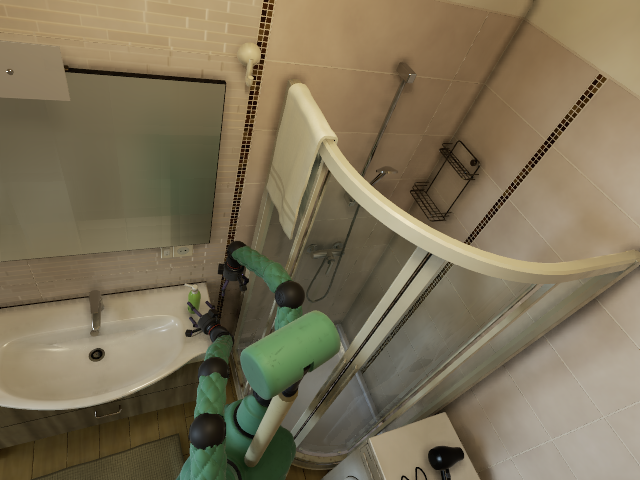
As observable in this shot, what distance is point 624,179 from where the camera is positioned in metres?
1.177

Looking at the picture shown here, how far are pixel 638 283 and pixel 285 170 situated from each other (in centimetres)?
113.8

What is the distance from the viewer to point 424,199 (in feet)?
6.536

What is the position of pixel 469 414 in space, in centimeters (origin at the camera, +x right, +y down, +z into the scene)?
(69.5, 81.1, 183.9)

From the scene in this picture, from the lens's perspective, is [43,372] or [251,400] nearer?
[251,400]

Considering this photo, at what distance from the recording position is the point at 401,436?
175.9 cm

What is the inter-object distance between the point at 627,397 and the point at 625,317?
251 millimetres

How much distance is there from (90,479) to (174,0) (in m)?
2.262

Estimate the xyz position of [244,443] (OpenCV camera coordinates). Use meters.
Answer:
(-0.270, 0.727, 1.413)

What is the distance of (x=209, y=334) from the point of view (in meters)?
1.680

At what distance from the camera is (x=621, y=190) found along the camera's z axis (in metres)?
1.187

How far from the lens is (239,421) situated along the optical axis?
143.4 cm

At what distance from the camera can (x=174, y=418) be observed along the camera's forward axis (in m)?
2.335

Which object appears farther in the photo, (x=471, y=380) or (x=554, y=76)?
(x=471, y=380)

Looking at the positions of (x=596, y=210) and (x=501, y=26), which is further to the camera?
(x=501, y=26)

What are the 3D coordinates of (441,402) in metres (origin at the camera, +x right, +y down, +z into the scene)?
(0.594, 0.794, 1.934)

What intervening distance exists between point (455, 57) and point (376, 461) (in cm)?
164.1

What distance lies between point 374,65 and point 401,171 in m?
0.592

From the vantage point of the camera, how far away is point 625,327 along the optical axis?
1.209 metres

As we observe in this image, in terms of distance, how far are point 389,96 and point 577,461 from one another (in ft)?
4.808

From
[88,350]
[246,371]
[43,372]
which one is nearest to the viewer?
[246,371]

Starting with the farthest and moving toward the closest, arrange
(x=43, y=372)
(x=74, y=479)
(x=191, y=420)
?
(x=191, y=420)
(x=74, y=479)
(x=43, y=372)

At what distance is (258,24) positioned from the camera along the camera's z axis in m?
1.127
